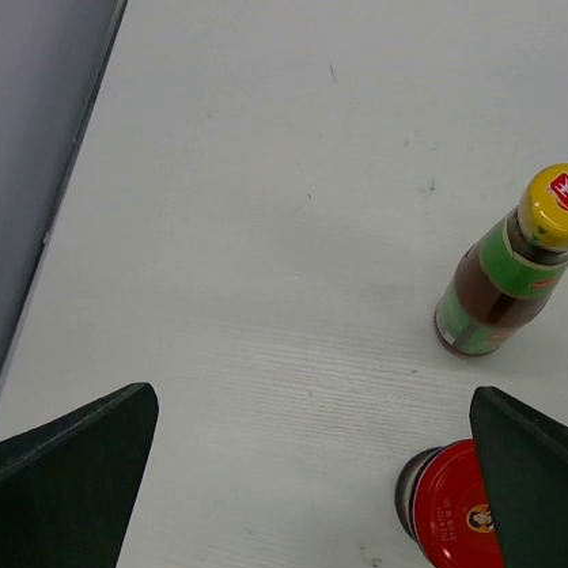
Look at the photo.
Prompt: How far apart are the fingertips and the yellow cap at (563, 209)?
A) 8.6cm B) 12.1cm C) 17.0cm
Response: B)

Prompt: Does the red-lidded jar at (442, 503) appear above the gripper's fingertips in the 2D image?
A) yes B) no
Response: B)

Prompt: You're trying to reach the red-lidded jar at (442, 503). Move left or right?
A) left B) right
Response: B)

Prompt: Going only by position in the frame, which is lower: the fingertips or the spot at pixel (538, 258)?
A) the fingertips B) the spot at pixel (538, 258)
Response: A)

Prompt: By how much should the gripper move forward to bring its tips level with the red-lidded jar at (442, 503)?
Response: 0.7cm

